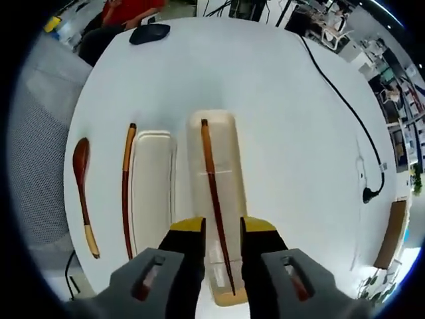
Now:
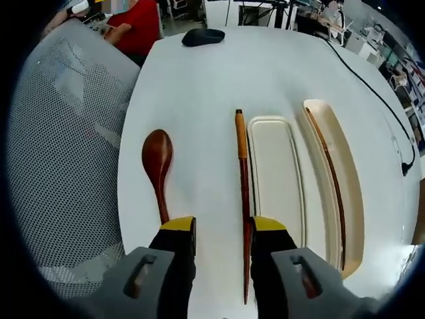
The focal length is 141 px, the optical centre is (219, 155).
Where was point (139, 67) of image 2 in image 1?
[91, 67]
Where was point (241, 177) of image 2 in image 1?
[122, 186]
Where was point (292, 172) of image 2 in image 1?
[165, 191]
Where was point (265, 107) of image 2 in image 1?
[161, 119]
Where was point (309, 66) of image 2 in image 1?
[253, 63]
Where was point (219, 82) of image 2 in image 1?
[133, 90]
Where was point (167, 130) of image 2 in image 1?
[88, 139]
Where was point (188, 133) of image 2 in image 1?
[98, 143]
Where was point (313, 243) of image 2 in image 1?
hidden
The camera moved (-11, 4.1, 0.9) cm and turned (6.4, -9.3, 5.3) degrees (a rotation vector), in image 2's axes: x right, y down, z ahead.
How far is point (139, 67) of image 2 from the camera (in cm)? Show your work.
Match in image 1: (91, 67)
Lens distortion: too large to triangulate
Depth ≈ 23.7 cm
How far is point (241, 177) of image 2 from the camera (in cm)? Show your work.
Match in image 1: (122, 186)
Lens distortion: too large to triangulate
Depth ≈ 13.9 cm
